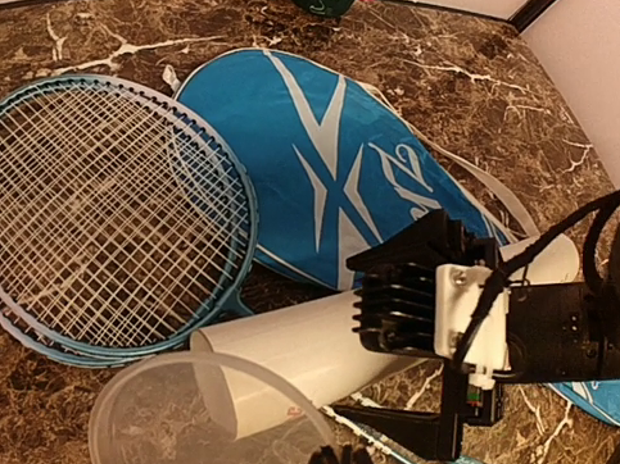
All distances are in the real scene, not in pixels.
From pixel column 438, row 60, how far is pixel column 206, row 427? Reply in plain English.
About 58.5 centimetres, straight-line.

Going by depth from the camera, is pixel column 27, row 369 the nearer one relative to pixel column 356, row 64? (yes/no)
yes

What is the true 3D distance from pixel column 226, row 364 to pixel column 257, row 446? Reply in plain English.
Just about 2.7 centimetres.

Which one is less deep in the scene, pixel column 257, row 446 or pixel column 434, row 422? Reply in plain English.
It looks like pixel column 257, row 446 is nearer.

